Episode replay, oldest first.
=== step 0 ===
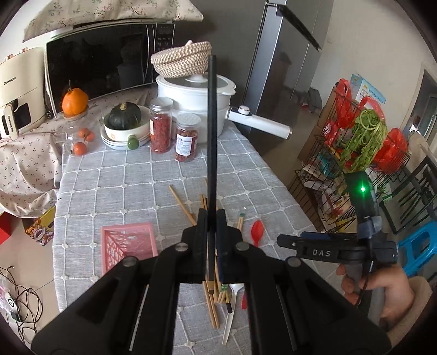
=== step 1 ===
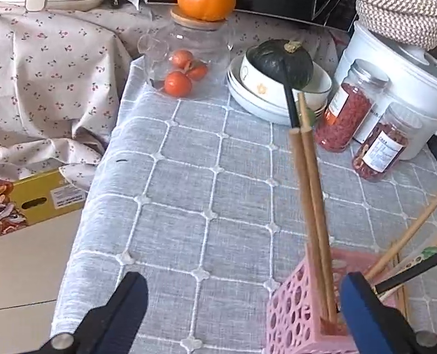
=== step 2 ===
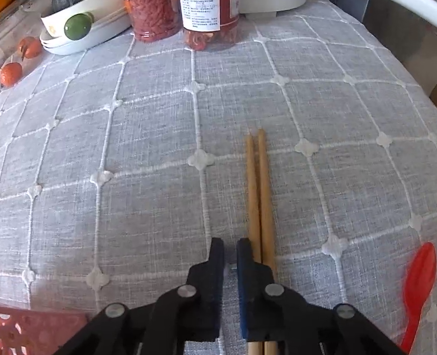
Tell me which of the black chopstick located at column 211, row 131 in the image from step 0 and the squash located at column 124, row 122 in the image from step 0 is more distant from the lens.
The squash
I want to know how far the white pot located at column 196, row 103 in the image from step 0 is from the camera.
About 392 millimeters
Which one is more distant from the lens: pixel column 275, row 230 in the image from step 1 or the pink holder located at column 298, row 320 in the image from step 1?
Pixel column 275, row 230 in the image from step 1
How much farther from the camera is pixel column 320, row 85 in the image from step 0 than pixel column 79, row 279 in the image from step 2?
1853 millimeters
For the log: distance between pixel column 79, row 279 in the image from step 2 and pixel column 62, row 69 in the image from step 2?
About 253 millimeters
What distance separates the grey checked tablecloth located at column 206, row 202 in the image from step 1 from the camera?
About 343 millimeters
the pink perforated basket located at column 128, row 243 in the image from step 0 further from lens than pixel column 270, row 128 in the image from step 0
No
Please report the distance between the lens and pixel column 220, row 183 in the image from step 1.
About 366 millimeters
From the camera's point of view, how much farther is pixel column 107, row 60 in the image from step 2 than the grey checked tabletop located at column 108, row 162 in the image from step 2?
About 62 millimeters
